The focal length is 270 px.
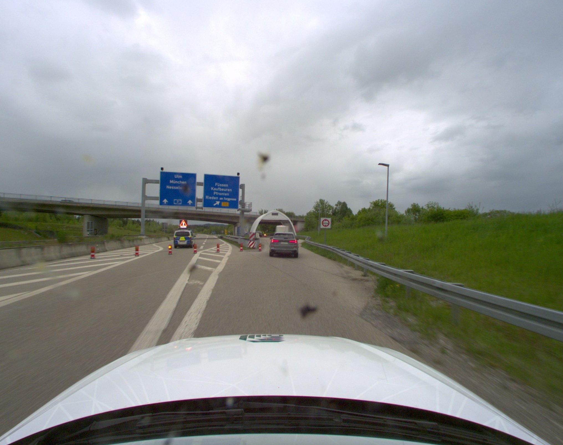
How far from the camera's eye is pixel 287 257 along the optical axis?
60.4ft

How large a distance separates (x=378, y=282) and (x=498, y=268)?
4665 millimetres

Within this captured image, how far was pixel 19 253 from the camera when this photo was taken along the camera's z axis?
11.6 metres

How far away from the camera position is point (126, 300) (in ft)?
19.3

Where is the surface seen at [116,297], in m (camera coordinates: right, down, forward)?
(-3.98, 1.78, 6.06)

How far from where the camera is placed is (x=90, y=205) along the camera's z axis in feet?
190

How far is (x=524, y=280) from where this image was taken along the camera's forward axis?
7573 millimetres

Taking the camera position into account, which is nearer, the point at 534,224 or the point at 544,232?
the point at 544,232

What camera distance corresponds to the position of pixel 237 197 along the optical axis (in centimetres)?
4055

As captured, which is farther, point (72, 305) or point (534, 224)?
point (534, 224)

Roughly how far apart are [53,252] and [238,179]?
28382 millimetres

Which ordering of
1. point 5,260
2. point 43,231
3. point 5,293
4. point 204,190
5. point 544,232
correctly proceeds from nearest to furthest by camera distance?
point 5,293
point 5,260
point 544,232
point 204,190
point 43,231

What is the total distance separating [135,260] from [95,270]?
13.5ft

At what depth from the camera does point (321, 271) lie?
11.9 metres

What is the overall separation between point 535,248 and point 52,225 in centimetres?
9988

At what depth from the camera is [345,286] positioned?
26.6ft

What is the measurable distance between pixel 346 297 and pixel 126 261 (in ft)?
42.6

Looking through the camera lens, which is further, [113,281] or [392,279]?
[113,281]

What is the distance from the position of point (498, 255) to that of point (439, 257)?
7.66ft

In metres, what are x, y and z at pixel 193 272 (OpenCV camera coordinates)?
(-3.52, 1.94, 10.23)

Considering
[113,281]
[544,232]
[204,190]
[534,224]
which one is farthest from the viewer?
[204,190]

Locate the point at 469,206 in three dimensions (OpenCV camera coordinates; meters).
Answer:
(19.92, -1.67, 30.90)

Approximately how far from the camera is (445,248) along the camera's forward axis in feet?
47.0
